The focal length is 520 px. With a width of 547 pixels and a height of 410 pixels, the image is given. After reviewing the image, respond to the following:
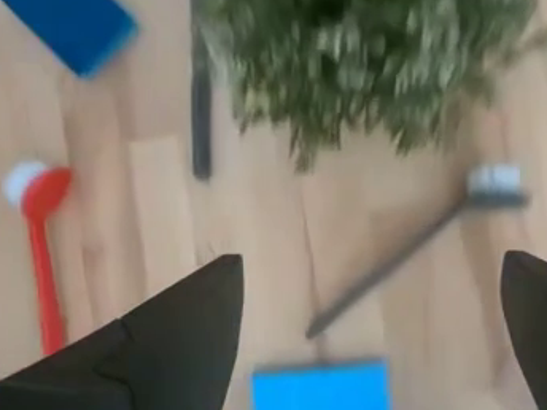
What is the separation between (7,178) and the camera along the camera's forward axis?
443 mm

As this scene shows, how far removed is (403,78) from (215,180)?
0.226 metres

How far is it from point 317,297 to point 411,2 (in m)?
0.259

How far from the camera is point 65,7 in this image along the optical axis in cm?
41.6

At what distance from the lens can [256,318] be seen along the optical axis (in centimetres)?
41.5

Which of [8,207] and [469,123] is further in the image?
[8,207]

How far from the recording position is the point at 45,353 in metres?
0.435

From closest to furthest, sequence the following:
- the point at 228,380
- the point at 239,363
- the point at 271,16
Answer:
the point at 228,380 < the point at 271,16 < the point at 239,363

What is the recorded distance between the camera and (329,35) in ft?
0.695

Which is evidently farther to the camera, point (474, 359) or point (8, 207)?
point (8, 207)

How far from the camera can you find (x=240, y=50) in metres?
0.234

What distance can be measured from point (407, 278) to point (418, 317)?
31 millimetres

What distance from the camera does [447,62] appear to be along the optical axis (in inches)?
8.32

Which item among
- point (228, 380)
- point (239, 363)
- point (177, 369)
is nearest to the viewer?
point (177, 369)

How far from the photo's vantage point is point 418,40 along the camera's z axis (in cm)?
20.6

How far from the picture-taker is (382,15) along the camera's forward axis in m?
0.205

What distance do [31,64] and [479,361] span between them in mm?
430

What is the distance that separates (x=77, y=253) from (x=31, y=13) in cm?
19.3

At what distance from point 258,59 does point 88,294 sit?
0.932 feet

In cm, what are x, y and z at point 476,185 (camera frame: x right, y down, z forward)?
(15.0, -1.5, 36.6)

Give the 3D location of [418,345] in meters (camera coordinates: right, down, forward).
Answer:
(0.115, 0.110, 0.397)

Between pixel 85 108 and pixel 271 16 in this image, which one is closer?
pixel 271 16

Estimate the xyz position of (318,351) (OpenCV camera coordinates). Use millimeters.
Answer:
(37, 116, 409)
